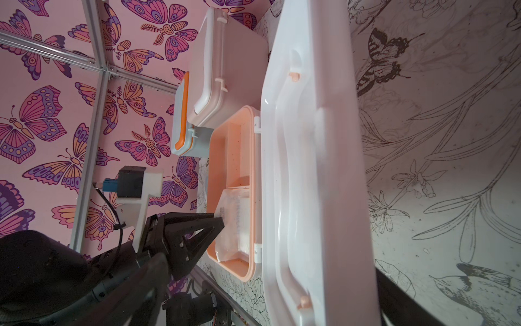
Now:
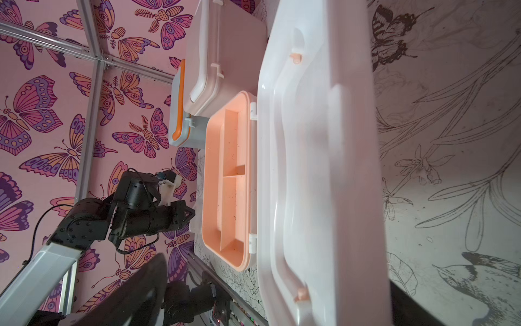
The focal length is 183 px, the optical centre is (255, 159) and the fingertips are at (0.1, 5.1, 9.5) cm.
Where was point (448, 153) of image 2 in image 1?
[441, 169]
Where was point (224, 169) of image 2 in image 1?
[228, 179]
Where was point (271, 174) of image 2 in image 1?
[275, 186]
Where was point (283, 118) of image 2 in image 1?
[284, 132]
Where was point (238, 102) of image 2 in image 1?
[242, 115]
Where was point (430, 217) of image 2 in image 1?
[426, 229]
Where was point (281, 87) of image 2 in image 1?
[282, 103]
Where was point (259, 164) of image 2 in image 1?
[263, 175]
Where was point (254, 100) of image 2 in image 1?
[257, 114]
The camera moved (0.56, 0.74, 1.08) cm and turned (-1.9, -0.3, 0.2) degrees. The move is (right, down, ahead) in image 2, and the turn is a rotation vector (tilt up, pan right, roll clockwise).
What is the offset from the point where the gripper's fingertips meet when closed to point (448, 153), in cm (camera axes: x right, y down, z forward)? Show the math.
Same point in image 1: (441, 169)
Lens distortion: small
Without the rotation = (441, 169) rotated by (1.9, 0.3, -0.2) degrees = (443, 162)
Parallax in y = 162 − 153 = 9 px, too small to triangulate
Estimated depth ≈ 17.5 cm
Right of the camera = (x − centre x) × depth / focal length = (448 − 255) × 17.5 / 183 = 18.5 cm
Down from the camera = (y − centre y) × depth / focal length = (153 − 159) × 17.5 / 183 = -0.6 cm
Offset = (right, down, depth) − fingertips = (18.5, -0.6, 17.5) − (0.1, 5.1, 9.5) = (18.4, -5.7, 8.0) cm
Is that point where the fingertips would close? no
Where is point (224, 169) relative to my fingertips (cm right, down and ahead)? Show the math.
Same point in image 1: (228, 179)
Lens distortion: small
Without the rotation = (228, 179) rotated by (1.9, 0.3, -0.2) degrees = (229, 173)
Parallax in x = 229 − 224 = 5 px, too small to triangulate
Estimated depth ≈ 30.1 cm
Right of the camera ≈ -5.1 cm
Down from the camera ≈ 1.4 cm
Offset = (right, down, depth) − fingertips = (-5.1, 1.4, 30.1) − (0.1, 5.1, 9.5) = (-5.2, -3.7, 20.6) cm
Is that point where the fingertips would close? no
